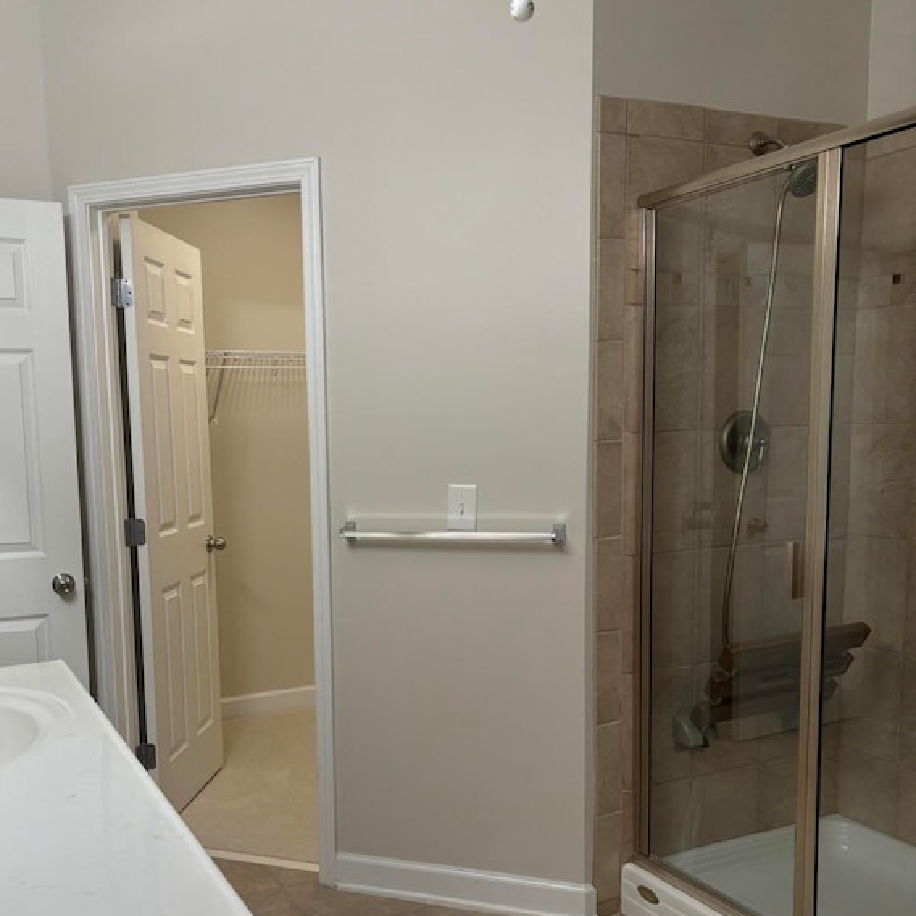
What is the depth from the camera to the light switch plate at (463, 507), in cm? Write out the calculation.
Edge pixels: (462, 483), (462, 530)
True size across the line of sight ~ 12.5 cm
Apparent size = 530 - 483 = 47 px
Focal length ~ 1010 px
Distance from the camera = focal length * true size / apparent size = 1010 * 12.5 / 47 = 268.6 cm
